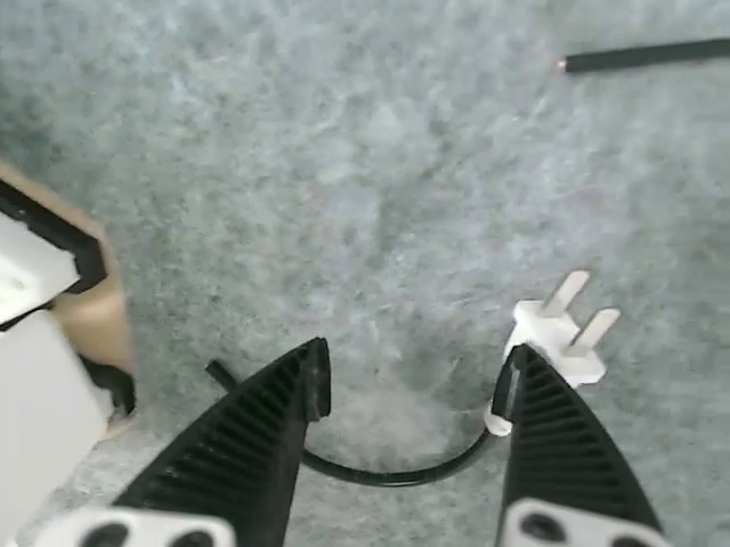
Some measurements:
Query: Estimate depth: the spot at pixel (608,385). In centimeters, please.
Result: ~14.6 centimeters
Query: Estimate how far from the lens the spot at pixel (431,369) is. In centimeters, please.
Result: ~15.4 centimeters
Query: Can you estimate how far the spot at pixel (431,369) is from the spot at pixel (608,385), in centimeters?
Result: ~5.0 centimeters
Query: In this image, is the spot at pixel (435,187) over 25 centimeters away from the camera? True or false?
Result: false
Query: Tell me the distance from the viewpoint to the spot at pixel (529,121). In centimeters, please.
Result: ~11.6 centimeters
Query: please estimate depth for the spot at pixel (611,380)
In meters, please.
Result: ~0.144 meters
